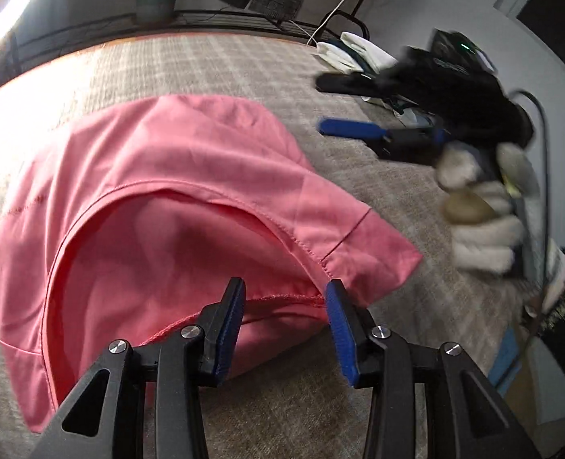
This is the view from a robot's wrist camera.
(1) Find the distance between the spot at pixel 391,273 and the camera. Use millimeters.
Solution: Around 148mm.
(2) Find the distance between the spot at pixel 339,223 and the camera. Use millimeters.
Solution: Around 152mm.
(3) Find the distance between the spot at pixel 306,259 and the camera. Use millimeters.
Solution: Around 137mm.
(4) Find the distance between the spot at pixel 175,223 and the camera. Use millimeters.
Solution: Around 126mm.
